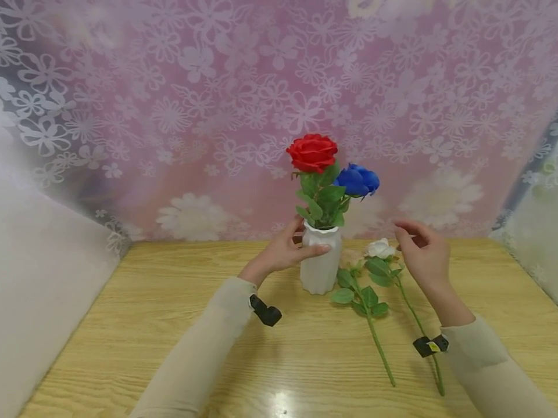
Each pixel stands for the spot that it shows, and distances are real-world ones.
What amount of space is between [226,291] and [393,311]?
1.184 ft

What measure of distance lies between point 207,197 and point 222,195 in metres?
0.04

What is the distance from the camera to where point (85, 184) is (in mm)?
586

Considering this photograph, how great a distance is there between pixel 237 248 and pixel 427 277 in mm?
486

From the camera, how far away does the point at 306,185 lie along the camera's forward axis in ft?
1.57

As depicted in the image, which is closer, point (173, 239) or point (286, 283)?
point (286, 283)

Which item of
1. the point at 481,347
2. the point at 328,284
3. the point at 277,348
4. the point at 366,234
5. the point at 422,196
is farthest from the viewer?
the point at 366,234

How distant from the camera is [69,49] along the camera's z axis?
442 mm

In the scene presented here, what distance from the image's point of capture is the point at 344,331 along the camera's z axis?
0.55 meters

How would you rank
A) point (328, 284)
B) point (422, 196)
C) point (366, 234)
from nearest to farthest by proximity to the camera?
point (328, 284)
point (422, 196)
point (366, 234)

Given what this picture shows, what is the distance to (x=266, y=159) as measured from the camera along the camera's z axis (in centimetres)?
58.3

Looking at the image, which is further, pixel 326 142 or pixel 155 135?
pixel 155 135

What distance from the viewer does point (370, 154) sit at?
0.58 m

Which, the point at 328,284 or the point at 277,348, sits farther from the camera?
the point at 328,284

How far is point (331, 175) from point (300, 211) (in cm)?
9.1

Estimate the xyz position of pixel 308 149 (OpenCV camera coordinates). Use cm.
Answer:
(4.6, -10.3, 43.2)

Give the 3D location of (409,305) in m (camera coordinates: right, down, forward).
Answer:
(0.270, 0.222, 0.572)

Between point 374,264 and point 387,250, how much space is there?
4.7 centimetres

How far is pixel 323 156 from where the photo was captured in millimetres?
426

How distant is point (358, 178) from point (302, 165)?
99 millimetres

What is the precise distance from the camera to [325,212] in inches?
20.45

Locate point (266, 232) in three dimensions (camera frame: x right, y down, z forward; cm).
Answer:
(-3.5, 7.1, 76.2)

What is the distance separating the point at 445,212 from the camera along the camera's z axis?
0.70 metres
